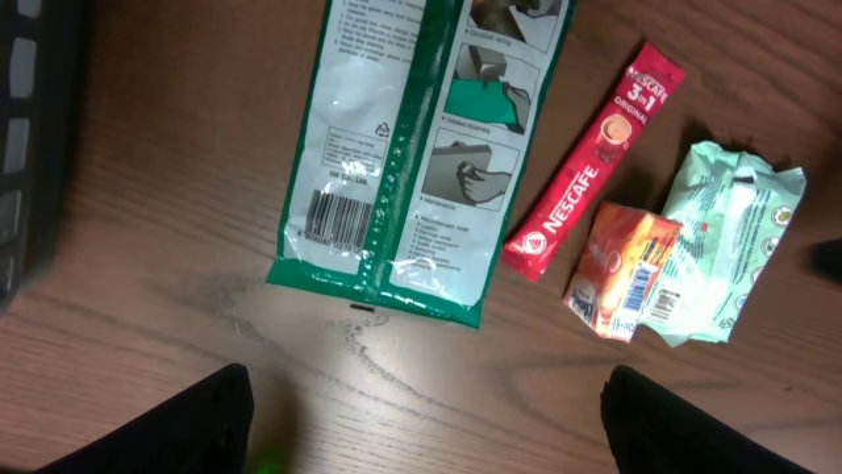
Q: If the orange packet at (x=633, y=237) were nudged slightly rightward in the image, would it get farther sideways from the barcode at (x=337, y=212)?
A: yes
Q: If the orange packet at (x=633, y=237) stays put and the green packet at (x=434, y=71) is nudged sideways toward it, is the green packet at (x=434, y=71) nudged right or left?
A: right
